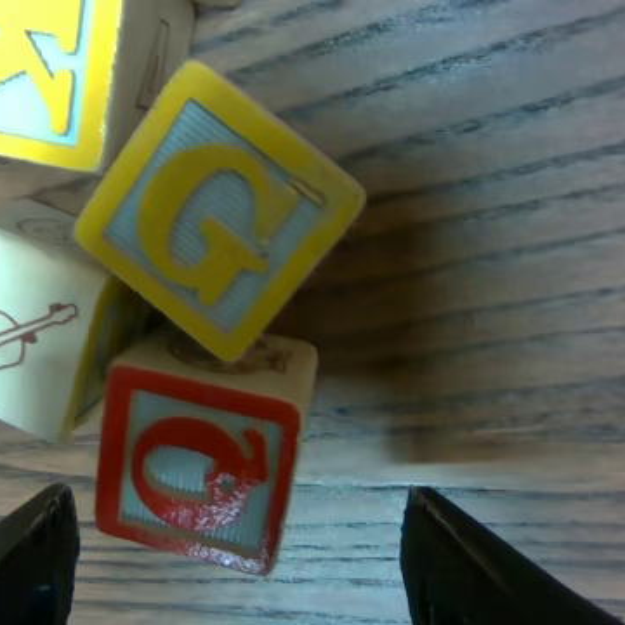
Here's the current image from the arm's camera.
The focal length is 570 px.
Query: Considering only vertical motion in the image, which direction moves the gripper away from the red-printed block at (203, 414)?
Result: Down
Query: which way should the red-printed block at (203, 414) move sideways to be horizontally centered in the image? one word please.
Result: Right
